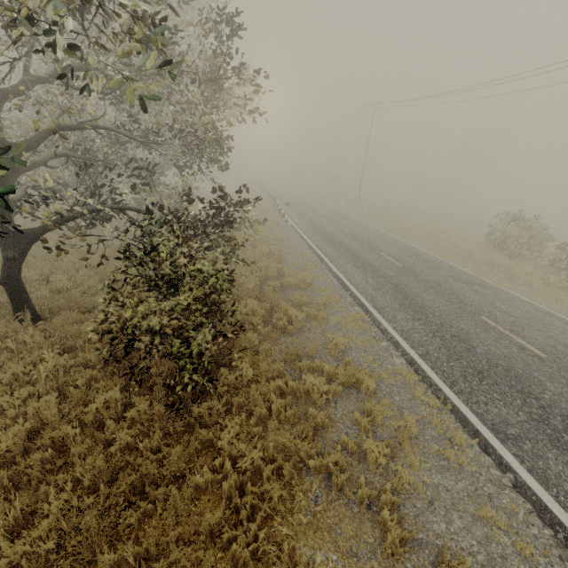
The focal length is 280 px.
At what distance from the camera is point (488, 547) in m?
3.93

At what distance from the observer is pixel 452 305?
413 inches

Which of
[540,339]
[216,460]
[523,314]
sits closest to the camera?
[216,460]

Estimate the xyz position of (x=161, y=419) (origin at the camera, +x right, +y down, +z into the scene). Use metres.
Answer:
(-2.27, 2.52, 5.29)

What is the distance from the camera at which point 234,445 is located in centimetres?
529

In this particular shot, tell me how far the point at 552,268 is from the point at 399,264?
924 centimetres

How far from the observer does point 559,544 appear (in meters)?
4.00

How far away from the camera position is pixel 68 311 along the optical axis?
8.73 meters

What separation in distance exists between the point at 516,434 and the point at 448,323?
420cm

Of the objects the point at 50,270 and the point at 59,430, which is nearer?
the point at 59,430

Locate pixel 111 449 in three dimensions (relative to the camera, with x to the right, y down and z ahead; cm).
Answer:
(-293, 281, 482)

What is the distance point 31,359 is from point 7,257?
2753 mm

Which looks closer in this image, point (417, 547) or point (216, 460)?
point (417, 547)

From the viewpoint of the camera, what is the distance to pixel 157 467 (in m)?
4.34

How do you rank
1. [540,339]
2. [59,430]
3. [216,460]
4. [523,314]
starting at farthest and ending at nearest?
[523,314], [540,339], [59,430], [216,460]

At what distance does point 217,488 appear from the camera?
4566 millimetres

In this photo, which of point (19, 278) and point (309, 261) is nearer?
point (19, 278)

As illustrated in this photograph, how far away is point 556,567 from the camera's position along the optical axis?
377 cm

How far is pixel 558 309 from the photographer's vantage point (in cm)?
1159
